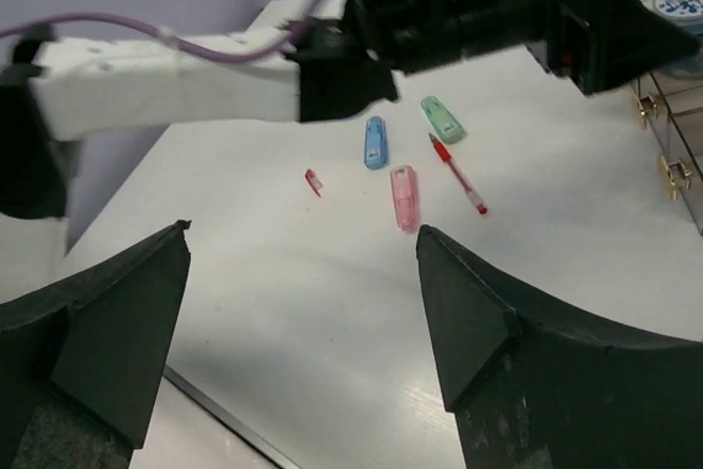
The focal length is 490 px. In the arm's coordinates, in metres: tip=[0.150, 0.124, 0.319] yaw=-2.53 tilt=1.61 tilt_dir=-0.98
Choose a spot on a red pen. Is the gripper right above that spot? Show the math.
Red pen: at (474, 197)
Spot straight below the gripper: (515, 455)
Gap right in the image ≈ 0.018 m (measured in the arm's xy plane; from this camera angle, the point appears left of the landing spot)
Gap up in the image ≈ 0.235 m
Image right, in the arm's axes = (cos(yaw), sin(yaw)) = (cos(-2.53), sin(-2.53)) = (-0.819, -0.574)
Image up, in the arm's axes = (-sin(yaw), cos(yaw)) = (0.574, -0.819)
Move = gap right × image right + gap up × image up = 0.018 × (-0.819, -0.574) + 0.235 × (0.574, -0.819) = (0.120, -0.203) m
Goal = tip + move = (0.150, 0.124) + (0.120, -0.203) = (0.270, -0.079) m
Length of the move = √(0.120² + (-0.203)²) = 0.236 m
Lined up (within 0.02 m)? 0.236 ≥ 0.02, so no
